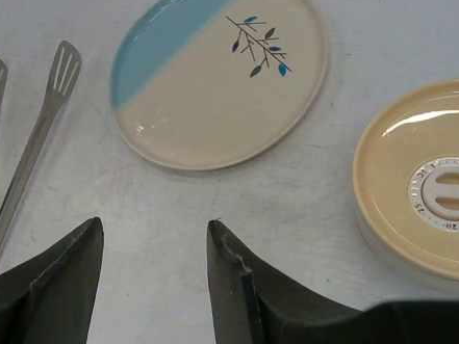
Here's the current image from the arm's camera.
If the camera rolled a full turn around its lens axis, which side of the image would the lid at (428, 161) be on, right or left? right
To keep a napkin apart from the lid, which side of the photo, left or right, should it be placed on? left
